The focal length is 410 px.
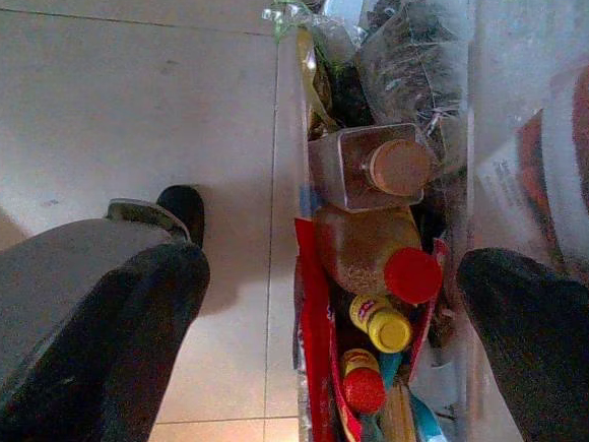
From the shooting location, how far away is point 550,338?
0.227ft

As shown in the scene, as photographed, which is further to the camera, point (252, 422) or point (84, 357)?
point (252, 422)

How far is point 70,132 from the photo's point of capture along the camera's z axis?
1.850 feet

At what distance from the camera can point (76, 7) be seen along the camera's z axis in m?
0.533

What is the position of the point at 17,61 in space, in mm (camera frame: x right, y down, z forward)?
(-364, -210, 535)

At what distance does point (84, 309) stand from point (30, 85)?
0.604 metres

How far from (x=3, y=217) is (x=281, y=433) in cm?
55.0

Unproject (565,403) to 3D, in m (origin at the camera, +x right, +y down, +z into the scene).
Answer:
(0.044, 0.030, 0.066)

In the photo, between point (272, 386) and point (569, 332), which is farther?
point (272, 386)

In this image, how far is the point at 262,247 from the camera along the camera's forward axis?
2.113ft

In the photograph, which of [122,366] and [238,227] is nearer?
[122,366]

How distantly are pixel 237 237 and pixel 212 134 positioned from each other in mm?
159

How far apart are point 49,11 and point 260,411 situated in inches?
26.63

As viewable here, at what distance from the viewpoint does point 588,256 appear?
9.7 cm

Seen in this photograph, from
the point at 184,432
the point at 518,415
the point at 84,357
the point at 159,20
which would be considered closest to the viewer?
the point at 84,357

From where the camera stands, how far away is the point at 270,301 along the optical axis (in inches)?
26.12

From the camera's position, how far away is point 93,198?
589mm

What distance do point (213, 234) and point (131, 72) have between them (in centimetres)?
25.5

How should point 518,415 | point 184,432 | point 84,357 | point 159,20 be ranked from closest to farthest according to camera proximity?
point 84,357 → point 518,415 → point 159,20 → point 184,432

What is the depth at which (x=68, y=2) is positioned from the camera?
1.740 feet

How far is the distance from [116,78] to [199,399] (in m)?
0.516

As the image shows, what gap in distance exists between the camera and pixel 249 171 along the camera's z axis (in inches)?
24.33

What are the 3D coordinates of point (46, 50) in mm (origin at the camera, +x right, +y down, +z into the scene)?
(-328, -226, 538)
